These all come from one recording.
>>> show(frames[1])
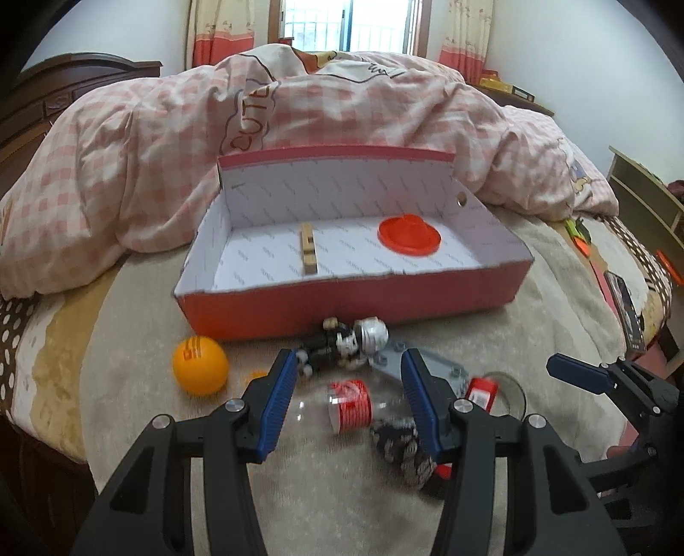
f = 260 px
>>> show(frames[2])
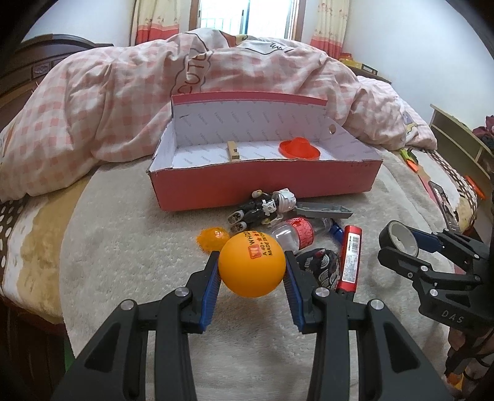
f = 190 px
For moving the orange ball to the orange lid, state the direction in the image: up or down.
up
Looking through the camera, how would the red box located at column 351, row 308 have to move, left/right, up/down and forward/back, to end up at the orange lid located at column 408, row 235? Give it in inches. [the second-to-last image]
right by 2.4 in, up by 2.7 in, forward by 3.6 in
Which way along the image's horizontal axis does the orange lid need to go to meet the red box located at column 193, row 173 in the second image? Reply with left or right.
left
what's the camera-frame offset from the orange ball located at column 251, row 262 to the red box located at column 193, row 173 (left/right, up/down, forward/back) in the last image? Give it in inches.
left by 2.0 in, up by 2.3 in, forward by 2.8 in
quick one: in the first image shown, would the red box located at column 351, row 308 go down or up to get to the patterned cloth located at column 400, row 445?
down
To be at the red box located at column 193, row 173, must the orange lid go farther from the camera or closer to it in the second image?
closer
